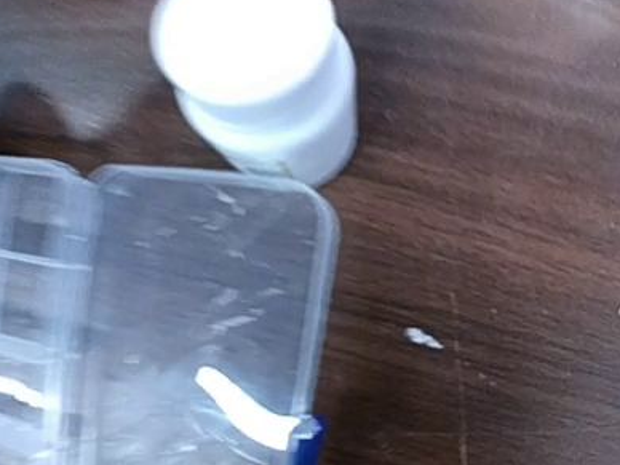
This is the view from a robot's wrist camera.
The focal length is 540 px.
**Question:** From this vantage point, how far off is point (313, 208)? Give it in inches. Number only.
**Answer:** 5.4

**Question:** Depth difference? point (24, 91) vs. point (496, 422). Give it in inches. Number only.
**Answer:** 1.0

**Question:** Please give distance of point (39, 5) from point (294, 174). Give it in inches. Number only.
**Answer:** 4.4

